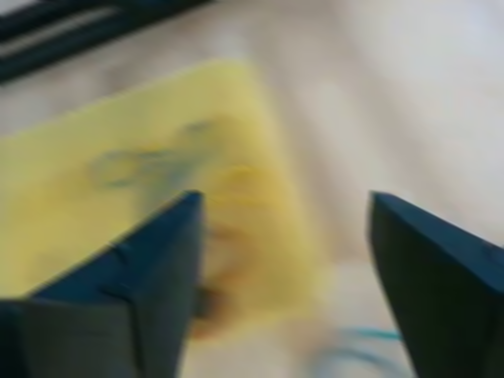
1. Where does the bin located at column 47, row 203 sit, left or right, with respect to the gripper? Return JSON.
{"answer": "left"}
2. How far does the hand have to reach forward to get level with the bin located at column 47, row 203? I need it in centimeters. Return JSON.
{"answer_cm": 23.0}
